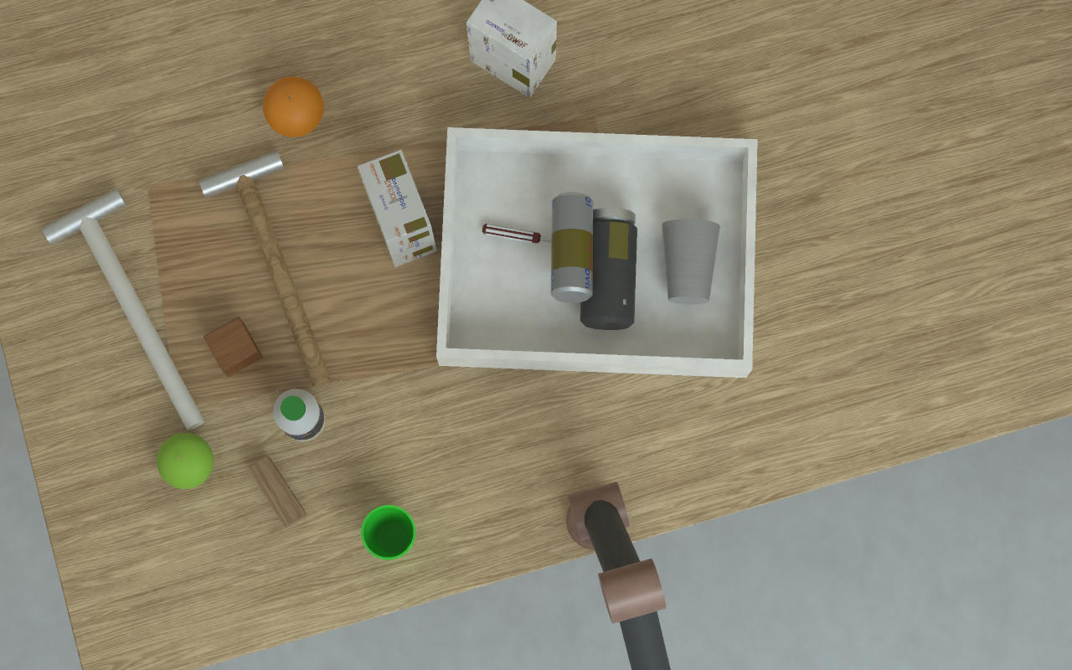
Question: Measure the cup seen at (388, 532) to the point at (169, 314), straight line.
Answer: about 0.41 metres

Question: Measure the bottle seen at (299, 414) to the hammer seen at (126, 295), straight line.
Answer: about 0.31 metres

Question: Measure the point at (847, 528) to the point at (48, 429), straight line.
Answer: about 1.34 metres

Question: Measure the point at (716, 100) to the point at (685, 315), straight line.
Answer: about 0.30 metres

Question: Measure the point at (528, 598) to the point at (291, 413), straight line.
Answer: about 0.89 metres

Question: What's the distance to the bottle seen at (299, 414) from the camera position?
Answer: about 2.55 metres

